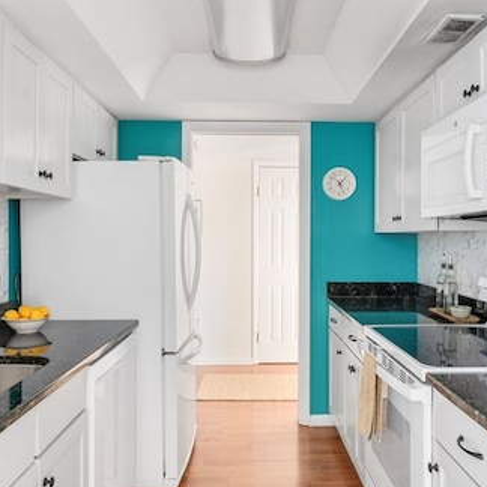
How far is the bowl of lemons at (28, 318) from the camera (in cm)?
233.4
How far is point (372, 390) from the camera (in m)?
2.17
